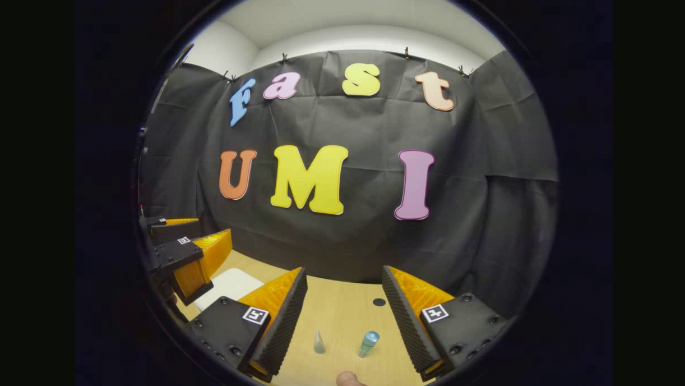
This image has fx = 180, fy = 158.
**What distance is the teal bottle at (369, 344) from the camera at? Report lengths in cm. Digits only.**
27.7

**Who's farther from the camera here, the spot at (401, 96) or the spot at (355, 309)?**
spot at (401, 96)

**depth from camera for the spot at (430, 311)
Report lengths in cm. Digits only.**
6.4

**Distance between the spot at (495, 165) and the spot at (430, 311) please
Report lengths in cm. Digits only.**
99.7

